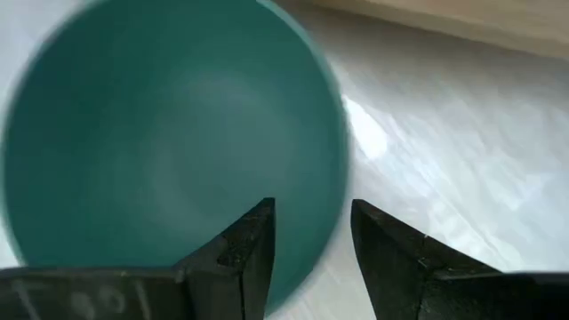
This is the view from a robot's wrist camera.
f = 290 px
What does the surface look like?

It is a pale, whitish surface with faint streaks and a bright shiny spot.

In the direction the gripper is pointing, how far off is the teal bowl located at x=160, y=152? Report lengths in centimeters. Round it. Number only.

7

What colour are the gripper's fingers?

The gripper's fingers are black.

can u tell if the teal bowl located at x=160, y=152 is left or right of gripper

left

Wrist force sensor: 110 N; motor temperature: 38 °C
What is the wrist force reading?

The wrist force reading is 110 N.

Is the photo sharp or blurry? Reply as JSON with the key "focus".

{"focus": "blurry"}

